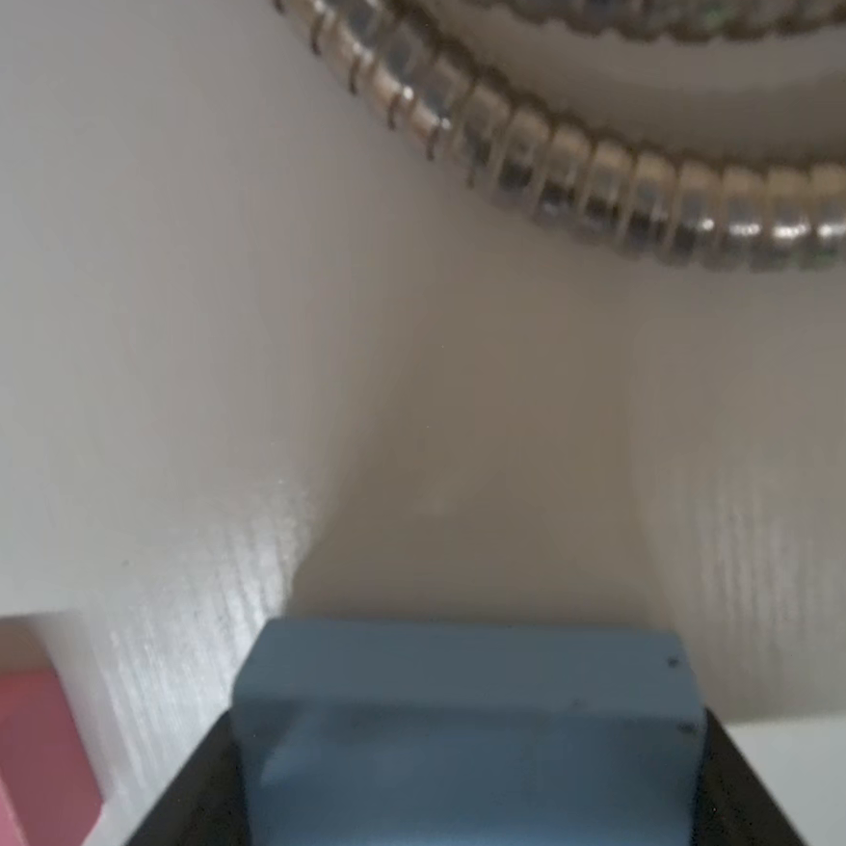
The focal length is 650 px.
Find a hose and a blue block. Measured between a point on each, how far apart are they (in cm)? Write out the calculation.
Hose: at (652, 198), depth ≈ 6.9 cm
Blue block: at (435, 749), depth ≈ 8.2 cm
Gap in the image plane ≈ 6.6 cm
Depth gap = 8.2 − 6.9 = 1.3 cm
Straight-line distance = √(gap in the image plane² + depth gap²) = √(6.6² + 1.3²) = 6.7 cm
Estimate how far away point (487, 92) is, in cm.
6.8
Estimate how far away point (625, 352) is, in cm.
8.7
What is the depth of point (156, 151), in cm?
7.8
